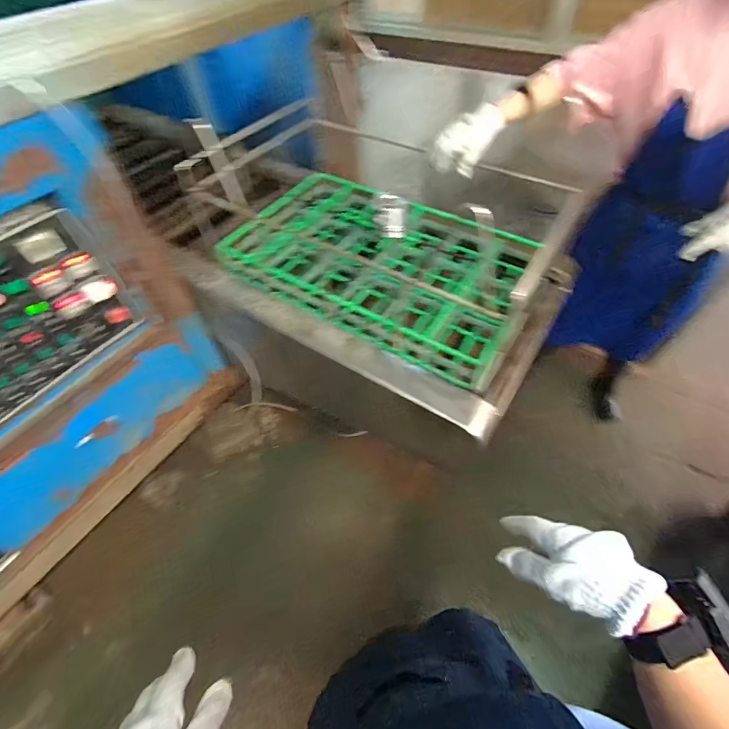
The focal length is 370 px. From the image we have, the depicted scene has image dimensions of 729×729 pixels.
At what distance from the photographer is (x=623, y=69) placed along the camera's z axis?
0.845 meters

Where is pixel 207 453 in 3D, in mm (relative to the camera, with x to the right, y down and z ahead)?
(-592, 336, 1401)

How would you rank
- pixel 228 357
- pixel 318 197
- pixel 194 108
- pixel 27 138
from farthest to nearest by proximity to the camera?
pixel 194 108 > pixel 228 357 > pixel 318 197 > pixel 27 138

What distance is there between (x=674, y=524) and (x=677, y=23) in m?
1.352

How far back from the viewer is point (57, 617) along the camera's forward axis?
118.3 centimetres

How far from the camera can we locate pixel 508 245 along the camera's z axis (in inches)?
41.52

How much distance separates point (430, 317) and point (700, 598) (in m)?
0.732

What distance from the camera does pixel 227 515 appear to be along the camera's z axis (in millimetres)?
1396

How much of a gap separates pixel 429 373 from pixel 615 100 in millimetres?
778

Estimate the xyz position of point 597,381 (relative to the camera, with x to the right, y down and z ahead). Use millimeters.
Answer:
(985, 71, 1582)

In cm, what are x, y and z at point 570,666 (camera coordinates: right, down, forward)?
(57.4, 84.3, 103.7)

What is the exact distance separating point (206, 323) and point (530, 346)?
3.310 ft

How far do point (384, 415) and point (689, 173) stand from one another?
1028 mm

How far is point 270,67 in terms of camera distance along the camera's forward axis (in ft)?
4.225

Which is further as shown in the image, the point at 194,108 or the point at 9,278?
the point at 194,108

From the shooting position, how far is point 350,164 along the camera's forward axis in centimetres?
153.2

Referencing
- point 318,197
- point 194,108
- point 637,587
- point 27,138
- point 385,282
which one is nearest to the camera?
point 637,587

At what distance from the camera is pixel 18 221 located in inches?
28.72

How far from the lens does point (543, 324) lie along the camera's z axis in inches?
45.03

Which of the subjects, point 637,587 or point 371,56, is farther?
point 371,56

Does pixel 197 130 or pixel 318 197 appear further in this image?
pixel 318 197

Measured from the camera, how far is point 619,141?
3.033ft

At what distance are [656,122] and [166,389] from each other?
1457mm
